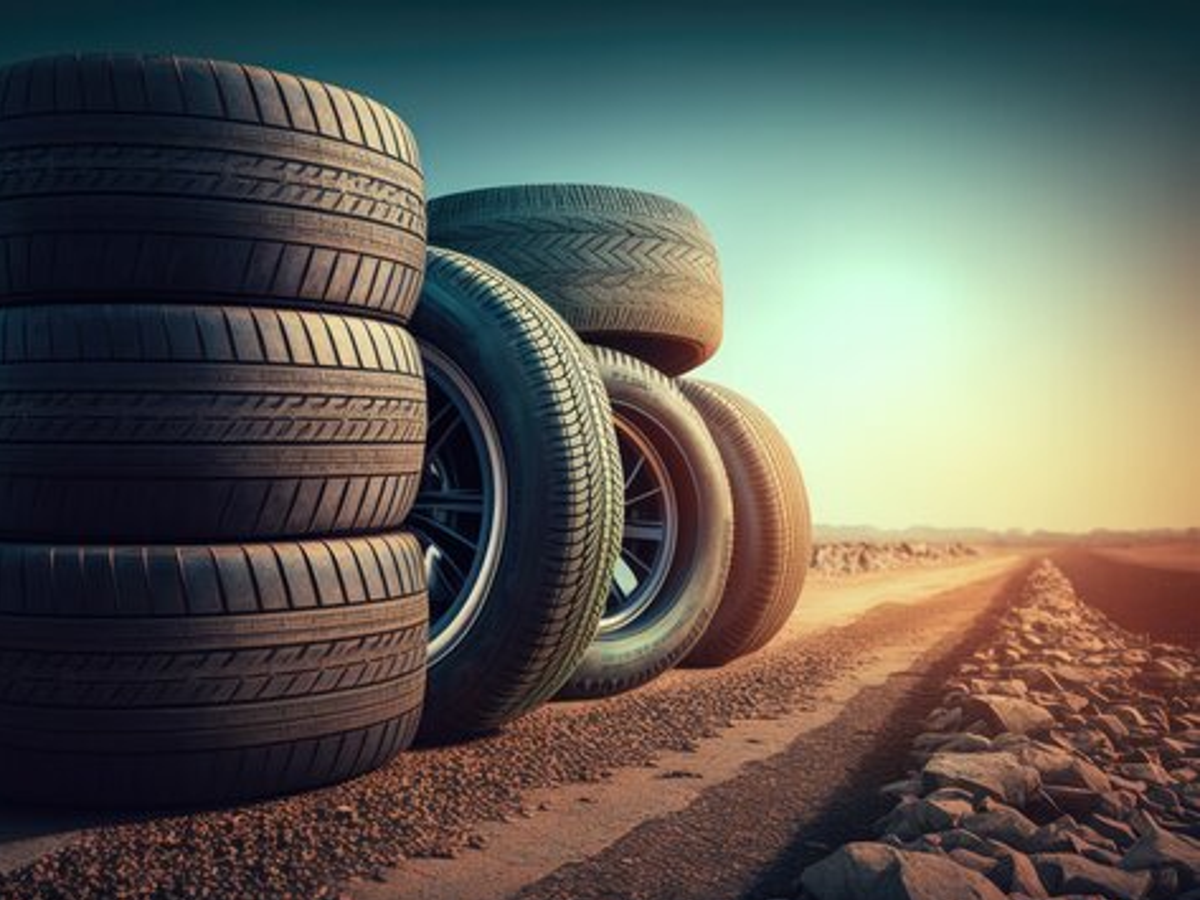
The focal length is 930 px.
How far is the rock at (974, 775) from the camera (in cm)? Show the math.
Edges: (926, 759), (1040, 785)
Physical size: about 33.8 cm
Size in the image = sqrt((1040 - 926)^2 + (785 - 759)^2) = 117 px
Depth = focal length * physical size / size in the image = 930 * 33.8 / 117 = 268.7 cm
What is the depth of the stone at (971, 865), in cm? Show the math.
Edges: (948, 851), (992, 871)
Physical size: about 10.8 cm
Size in the image = sqrt((992 - 948)^2 + (871 - 851)^2) = 48 px
Depth = focal length * physical size / size in the image = 930 * 10.8 / 48 = 209.2 cm
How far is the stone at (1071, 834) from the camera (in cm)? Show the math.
Edges: (1032, 844), (1119, 845)
Physical size: about 21.6 cm
Size in the image = sqrt((1119 - 1032)^2 + (845 - 844)^2) = 87 px
Depth = focal length * physical size / size in the image = 930 * 21.6 / 87 = 230.9 cm
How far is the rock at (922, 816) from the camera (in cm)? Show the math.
Edges: (881, 832), (973, 806)
Physical size: about 24.9 cm
Size in the image = sqrt((973 - 881)^2 + (832 - 806)^2) = 96 px
Depth = focal length * physical size / size in the image = 930 * 24.9 / 96 = 241.2 cm
